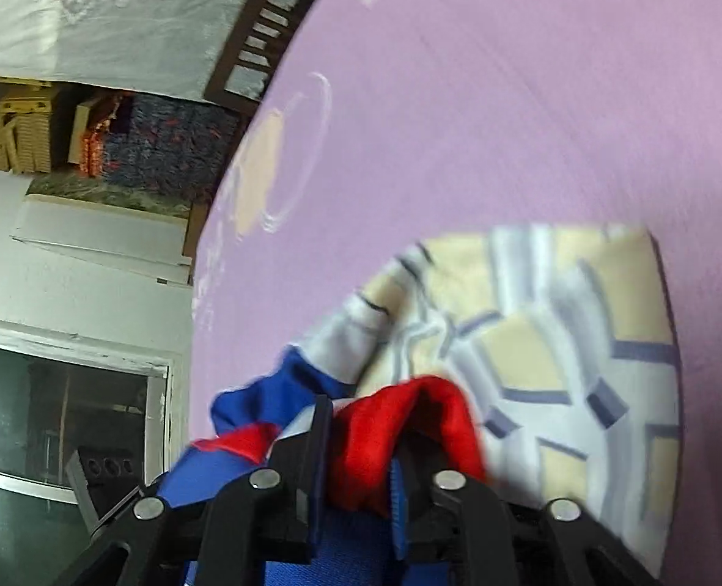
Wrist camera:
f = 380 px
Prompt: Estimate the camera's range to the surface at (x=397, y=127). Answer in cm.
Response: About 16.9 centimeters

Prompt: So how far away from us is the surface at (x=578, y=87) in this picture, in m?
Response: About 0.085 meters

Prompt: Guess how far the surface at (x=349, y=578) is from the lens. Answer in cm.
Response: About 8.7 centimeters

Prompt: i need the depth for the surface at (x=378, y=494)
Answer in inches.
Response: About 3.6 inches

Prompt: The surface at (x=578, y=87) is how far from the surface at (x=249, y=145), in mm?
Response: About 443 millimeters

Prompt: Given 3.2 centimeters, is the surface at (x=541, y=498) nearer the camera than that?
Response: No

